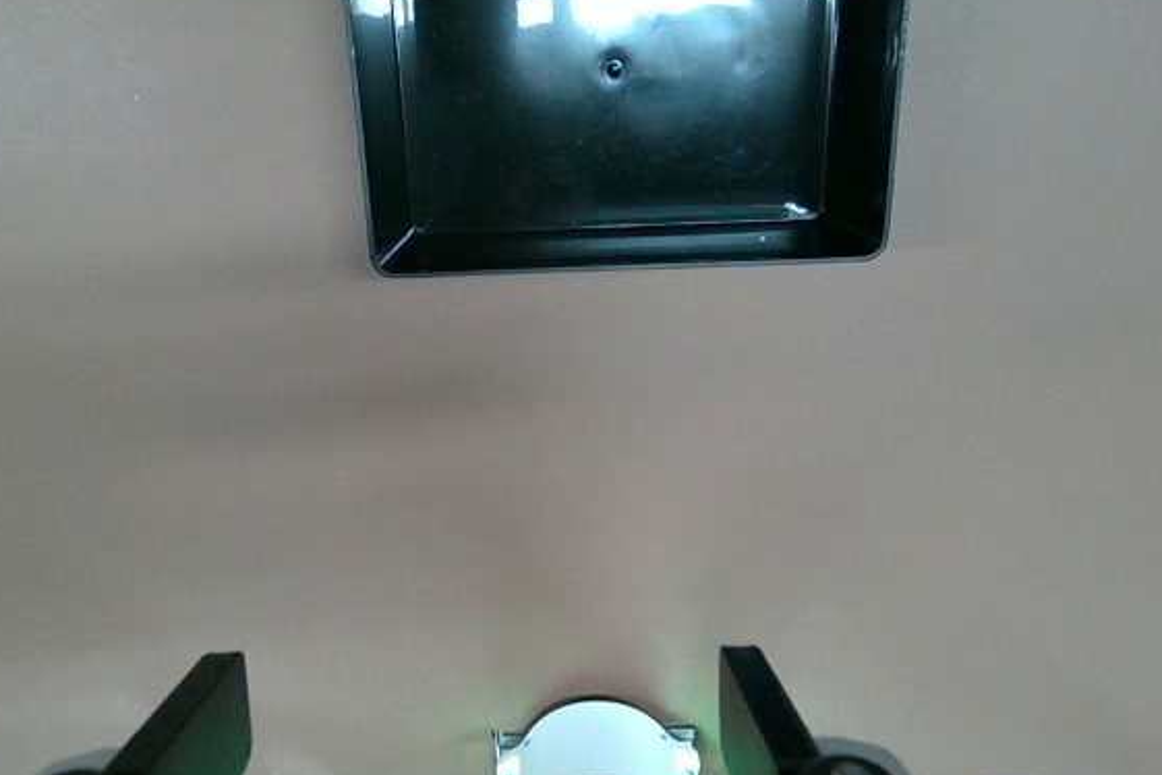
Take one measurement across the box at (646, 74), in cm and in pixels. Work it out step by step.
True size ≈ 33.6 cm
Endpoints: (353, 74), (899, 74)
Apparent size = 899 - 353 = 546 px
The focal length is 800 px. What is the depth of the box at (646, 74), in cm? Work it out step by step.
Depth = focal length × true size / apparent size = 800 × 33.6 / 546 = 49.2 cm
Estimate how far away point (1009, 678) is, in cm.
71.5
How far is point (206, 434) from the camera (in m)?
0.67
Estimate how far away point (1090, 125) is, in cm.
56.0
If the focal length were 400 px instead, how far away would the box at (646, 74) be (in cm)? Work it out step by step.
Depth = focal length × true size / apparent size = 400 × 33.6 / 546 = 24.6 cm
